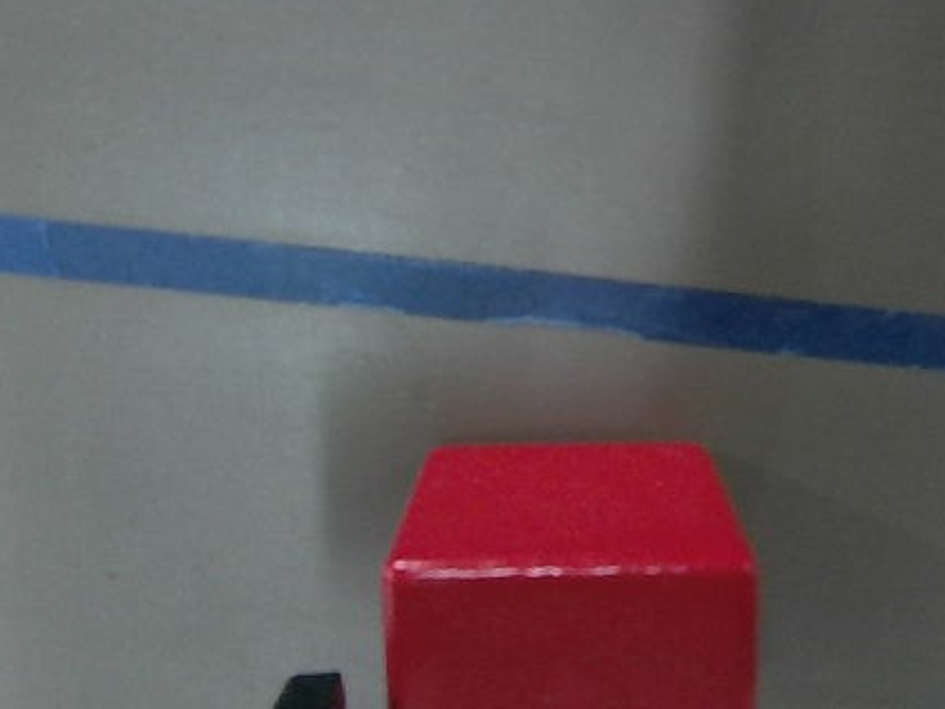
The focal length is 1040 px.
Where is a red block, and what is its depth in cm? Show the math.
Position in the image: (570, 584)
Opposite edges: (387, 647), (753, 647)
Apparent size = 753 - 387 = 366 px
True size ~ 4.8 cm
Distance from the camera = focal length * true size / apparent size = 1040 * 4.8 / 366 = 13.6 cm
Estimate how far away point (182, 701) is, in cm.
19.2
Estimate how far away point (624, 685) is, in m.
0.137
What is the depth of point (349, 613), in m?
0.190
